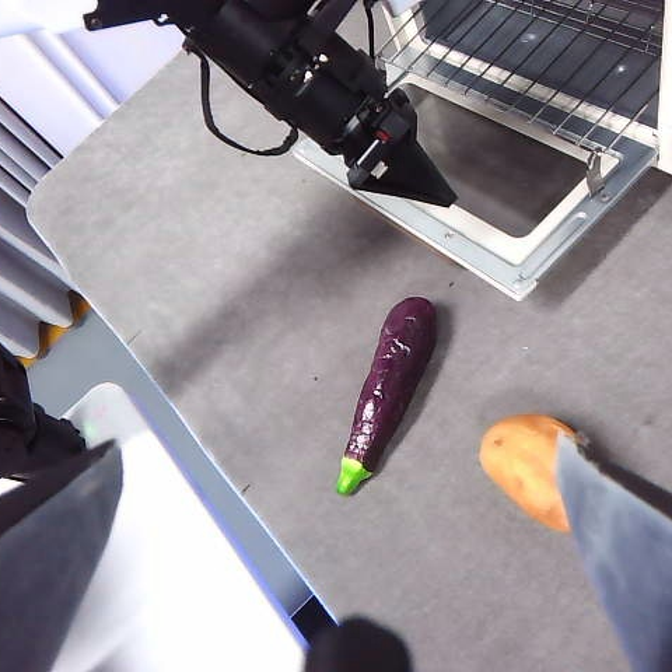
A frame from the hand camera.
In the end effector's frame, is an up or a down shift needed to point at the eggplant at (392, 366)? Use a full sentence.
In the gripper's frame, the vertical direction toward the eggplant at (392, 366) is down.
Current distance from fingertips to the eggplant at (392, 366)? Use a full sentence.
Measured from the fingertips, the eggplant at (392, 366) is 360 mm away.
